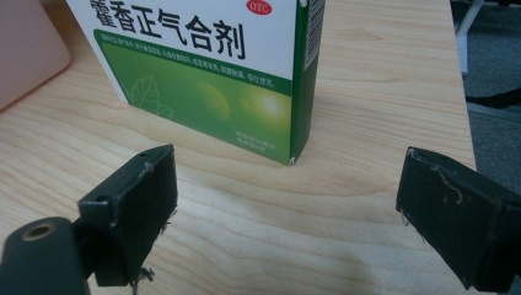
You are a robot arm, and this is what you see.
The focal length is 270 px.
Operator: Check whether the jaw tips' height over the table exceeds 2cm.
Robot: Yes
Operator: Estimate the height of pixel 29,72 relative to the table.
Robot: Its height is 1.6cm.
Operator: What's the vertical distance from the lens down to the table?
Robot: It's 12.3cm up.
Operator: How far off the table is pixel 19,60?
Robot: It's 2.7cm up.
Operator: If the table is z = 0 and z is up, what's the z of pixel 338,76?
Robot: It's 0.0cm up.
